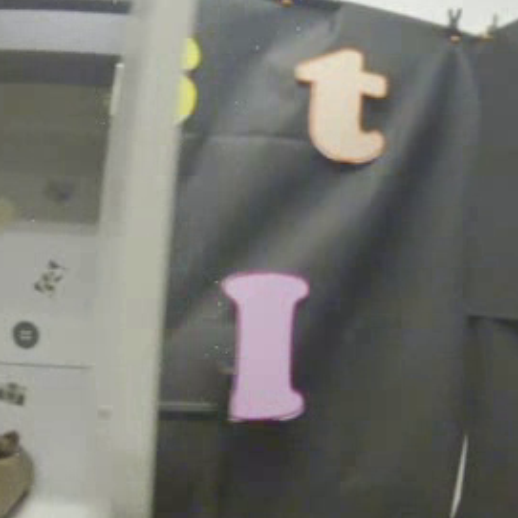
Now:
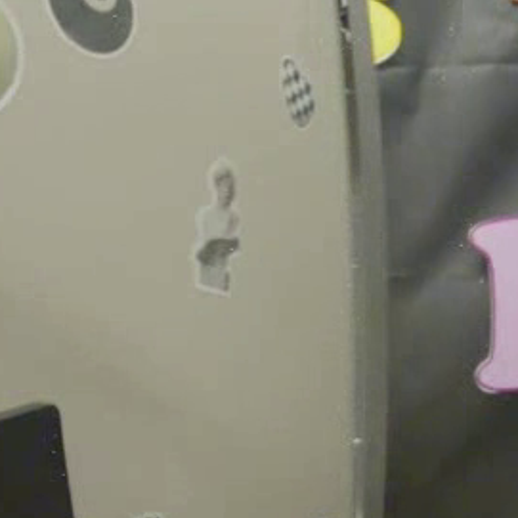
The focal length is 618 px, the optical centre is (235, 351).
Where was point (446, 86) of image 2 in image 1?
[222, 154]
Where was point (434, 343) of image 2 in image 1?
[183, 378]
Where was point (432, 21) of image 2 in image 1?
[224, 94]
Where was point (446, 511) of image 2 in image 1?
out of view
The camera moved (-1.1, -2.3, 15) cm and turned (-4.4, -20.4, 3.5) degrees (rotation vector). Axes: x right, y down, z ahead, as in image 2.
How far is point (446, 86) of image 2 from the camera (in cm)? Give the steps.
In image 1: (222, 154)
Lens distortion: too large to triangulate
Depth ≈ 83.4 cm
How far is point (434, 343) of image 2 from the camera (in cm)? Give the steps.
In image 1: (183, 378)
Lens distortion: too large to triangulate
Depth ≈ 90.3 cm
